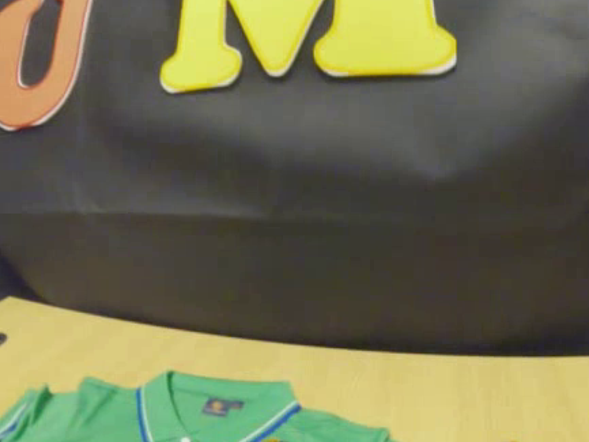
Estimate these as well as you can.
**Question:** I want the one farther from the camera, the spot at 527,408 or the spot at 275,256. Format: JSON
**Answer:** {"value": "spot at 275,256"}

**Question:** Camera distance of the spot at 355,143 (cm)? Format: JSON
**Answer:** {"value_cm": 43.7}

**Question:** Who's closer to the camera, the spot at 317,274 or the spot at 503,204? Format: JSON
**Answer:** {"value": "spot at 503,204"}

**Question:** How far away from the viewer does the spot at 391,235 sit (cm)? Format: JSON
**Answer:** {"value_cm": 44.8}

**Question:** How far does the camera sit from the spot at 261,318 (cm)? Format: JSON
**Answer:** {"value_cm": 53.7}

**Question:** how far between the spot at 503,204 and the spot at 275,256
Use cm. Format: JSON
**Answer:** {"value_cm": 26.1}

